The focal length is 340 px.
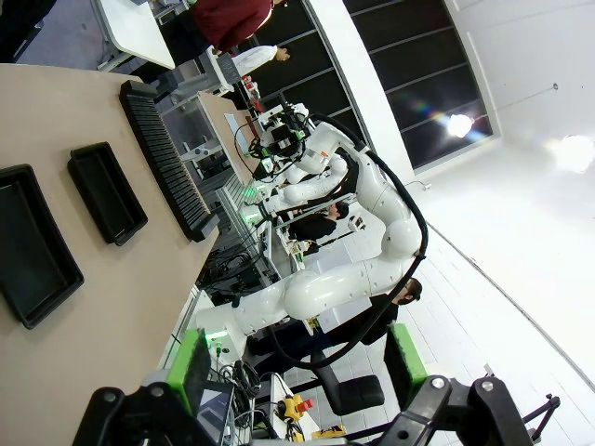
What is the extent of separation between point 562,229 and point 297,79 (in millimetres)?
3976

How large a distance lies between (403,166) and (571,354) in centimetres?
376.3

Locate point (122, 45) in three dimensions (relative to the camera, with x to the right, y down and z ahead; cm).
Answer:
(-56.1, -58.5, 86.1)

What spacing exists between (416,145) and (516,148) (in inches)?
62.31

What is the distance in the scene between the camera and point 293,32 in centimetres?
436.1

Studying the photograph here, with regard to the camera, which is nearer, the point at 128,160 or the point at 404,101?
the point at 128,160

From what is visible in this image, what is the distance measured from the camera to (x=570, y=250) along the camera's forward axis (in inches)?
92.88

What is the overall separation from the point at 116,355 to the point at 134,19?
4.059ft

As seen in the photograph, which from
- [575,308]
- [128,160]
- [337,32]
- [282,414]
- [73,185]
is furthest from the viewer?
[337,32]

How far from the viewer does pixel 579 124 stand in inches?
108.27

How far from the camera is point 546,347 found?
1.854 m

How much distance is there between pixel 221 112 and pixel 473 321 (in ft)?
8.284

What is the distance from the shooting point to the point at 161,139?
2.924 feet

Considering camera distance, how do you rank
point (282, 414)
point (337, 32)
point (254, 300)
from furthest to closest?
point (337, 32) > point (282, 414) > point (254, 300)

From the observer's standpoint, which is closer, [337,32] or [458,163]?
[337,32]

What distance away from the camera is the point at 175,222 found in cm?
84.0

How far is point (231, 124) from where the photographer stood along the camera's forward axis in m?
2.259

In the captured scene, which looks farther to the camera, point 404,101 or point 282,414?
point 404,101

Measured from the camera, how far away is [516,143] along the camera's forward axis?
4.176 metres

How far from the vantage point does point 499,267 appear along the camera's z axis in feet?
9.054

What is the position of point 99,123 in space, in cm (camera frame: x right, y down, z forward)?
(-43.7, -23.0, 62.5)

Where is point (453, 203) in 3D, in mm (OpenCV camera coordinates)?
(2001, -318, 4004)

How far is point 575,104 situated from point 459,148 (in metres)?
2.216
